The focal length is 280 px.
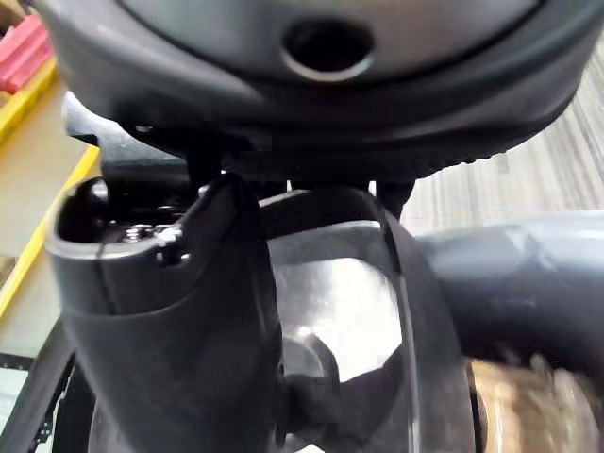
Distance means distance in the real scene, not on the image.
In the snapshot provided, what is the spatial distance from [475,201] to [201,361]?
68.9 centimetres

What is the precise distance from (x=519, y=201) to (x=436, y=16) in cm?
66.3

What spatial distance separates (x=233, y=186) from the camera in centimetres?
6.3

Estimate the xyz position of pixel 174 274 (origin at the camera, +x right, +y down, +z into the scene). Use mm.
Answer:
(-22, 7, 46)

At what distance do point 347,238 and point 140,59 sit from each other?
6.7 cm

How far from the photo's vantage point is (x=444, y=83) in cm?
4.8

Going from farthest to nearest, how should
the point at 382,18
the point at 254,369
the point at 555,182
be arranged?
the point at 555,182
the point at 254,369
the point at 382,18

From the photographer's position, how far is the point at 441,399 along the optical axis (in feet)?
0.230

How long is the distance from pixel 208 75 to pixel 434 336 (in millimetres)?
78

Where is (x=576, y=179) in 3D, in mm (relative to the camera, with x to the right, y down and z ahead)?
(489, -93, 517)

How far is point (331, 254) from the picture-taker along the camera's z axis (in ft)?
0.301

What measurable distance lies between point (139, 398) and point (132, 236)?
0.030m

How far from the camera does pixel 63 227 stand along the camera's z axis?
51 millimetres

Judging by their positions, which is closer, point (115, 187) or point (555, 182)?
point (115, 187)

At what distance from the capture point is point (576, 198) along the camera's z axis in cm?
51.0

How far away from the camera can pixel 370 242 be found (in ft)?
0.285

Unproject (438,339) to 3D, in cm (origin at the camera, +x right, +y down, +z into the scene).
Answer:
(3.4, 2.8, 7.5)

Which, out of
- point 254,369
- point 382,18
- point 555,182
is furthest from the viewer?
point 555,182

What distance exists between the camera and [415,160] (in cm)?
6.9

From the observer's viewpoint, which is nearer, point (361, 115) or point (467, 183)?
point (361, 115)

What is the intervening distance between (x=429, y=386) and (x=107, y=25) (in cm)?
9.4

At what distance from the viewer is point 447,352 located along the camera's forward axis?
0.076 metres

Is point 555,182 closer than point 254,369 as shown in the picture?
No
